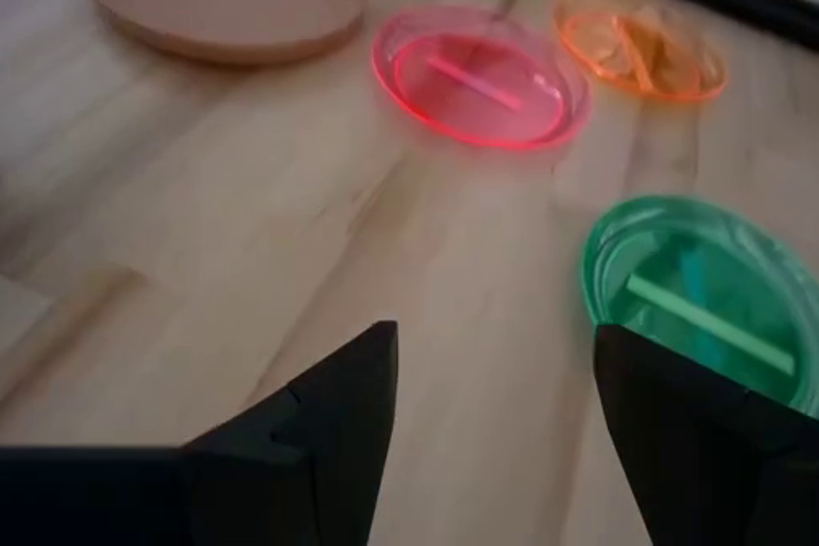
How close are the fingertips to the green plate at (712, 304), distance-wise in centimeters? Leave out the unit. Answer: 22.6
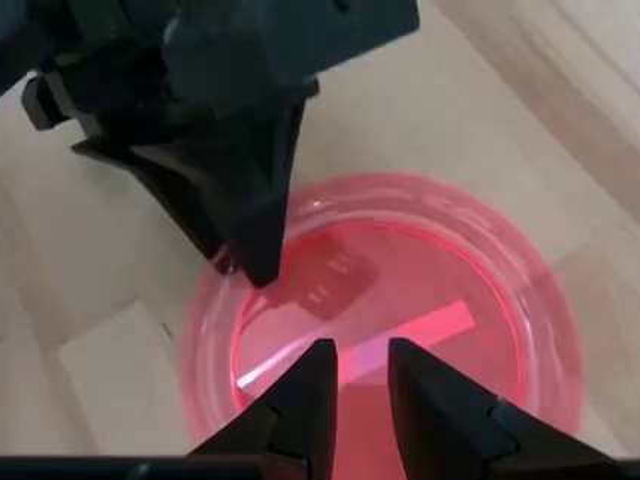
How close are the fingertips to the pink plate at (447, 269), distance-wise in centimeters? Leave out the unit. Answer: 11.1
